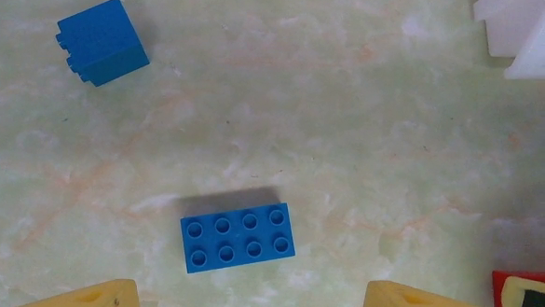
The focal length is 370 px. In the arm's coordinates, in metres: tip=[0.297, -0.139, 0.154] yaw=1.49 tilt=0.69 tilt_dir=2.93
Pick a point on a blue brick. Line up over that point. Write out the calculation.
Blue brick: pixel (238, 238)
Where the gripper would land: (230, 247)
Gap right in the picture: about 0.004 m
Gap up in the picture: about 0.006 m
Picture right, in the arm's axes = (cos(yaw), sin(yaw)) = (cos(1.49), sin(1.49)) = (0.081, 0.997)
Picture up, in the arm's axes = (-sin(yaw), cos(yaw)) = (-0.997, 0.081)
Move = gap right * picture right + gap up * picture up = 0.004 * (0.081, 0.997) + 0.006 * (-0.997, 0.081) = (-0.006, 0.004) m
New position = tip + move = (0.297, -0.139) + (-0.006, 0.004) = (0.291, -0.135) m
Distance to move = sqrt((-0.006)^2 + 0.004^2) = 0.007 m
Lined up already (within 0.02 m)? 0.007 < 0.02, so yes
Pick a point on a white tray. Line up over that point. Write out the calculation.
White tray: pixel (512, 3)
Where the gripper would land: (230, 247)
Gap right in the picture: about 0.181 m
Gap up in the picture: about 0.157 m
Picture right, in the arm's axes = (cos(yaw), sin(yaw)) = (cos(1.49), sin(1.49)) = (0.081, 0.997)
Picture up, in the arm's axes = (-sin(yaw), cos(yaw)) = (-0.997, 0.081)
Move = gap right * picture right + gap up * picture up = 0.181 * (0.081, 0.997) + 0.157 * (-0.997, 0.081) = (-0.142, 0.193) m
New position = tip + move = (0.297, -0.139) + (-0.142, 0.193) = (0.155, 0.054) m
Distance to move = sqrt((-0.142)^2 + 0.193^2) = 0.240 m
Lined up already (within 0.02 m)? 0.240 >= 0.02, so no
